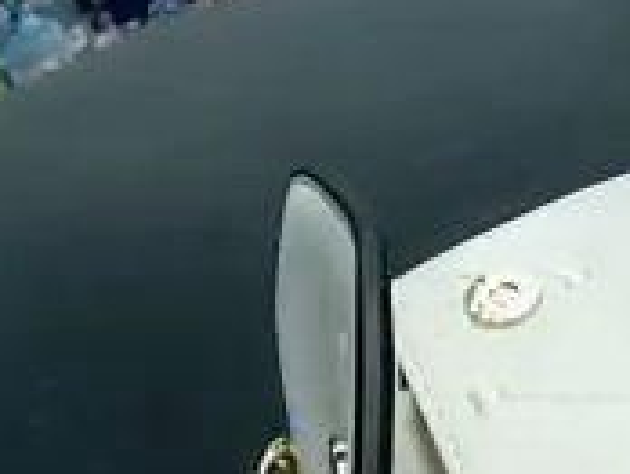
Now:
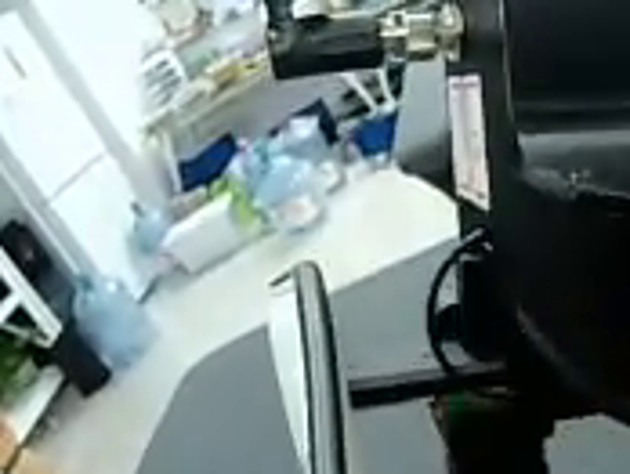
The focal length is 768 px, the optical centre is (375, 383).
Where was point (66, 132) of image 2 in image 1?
out of view
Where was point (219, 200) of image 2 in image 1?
out of view
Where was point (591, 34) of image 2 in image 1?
moved
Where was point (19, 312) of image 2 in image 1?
out of view
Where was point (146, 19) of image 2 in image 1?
out of view
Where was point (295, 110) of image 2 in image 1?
out of view
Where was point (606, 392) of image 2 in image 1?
moved
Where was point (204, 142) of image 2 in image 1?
out of view
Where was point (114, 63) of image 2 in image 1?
out of view
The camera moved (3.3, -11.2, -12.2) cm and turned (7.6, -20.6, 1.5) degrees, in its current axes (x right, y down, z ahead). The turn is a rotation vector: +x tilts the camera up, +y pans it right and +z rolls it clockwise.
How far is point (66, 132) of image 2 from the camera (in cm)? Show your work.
In image 1: out of view, so can't triangulate
Depth ~ 418.4 cm
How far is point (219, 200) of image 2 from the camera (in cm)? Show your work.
In image 1: out of view, so can't triangulate
Depth ~ 413.4 cm
